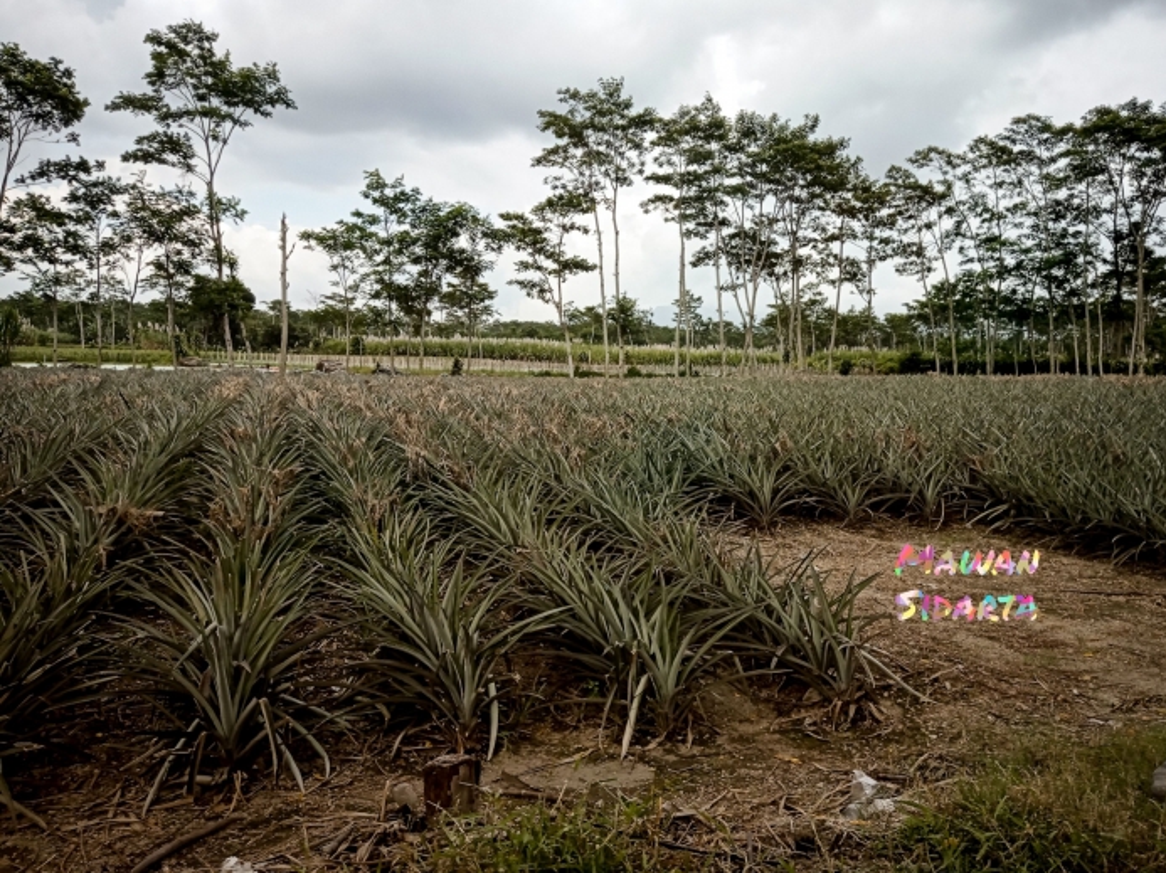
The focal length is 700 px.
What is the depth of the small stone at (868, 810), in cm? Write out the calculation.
Opposite edges: (842, 813), (895, 803)
Physical span ≈ 12.6 cm
Span in pixels = √((895 − 842)² + (813 − 803)²) = 54 px
Depth = focal length × physical span / span in pixels = 700 × 12.6 / 54 = 163.3 cm
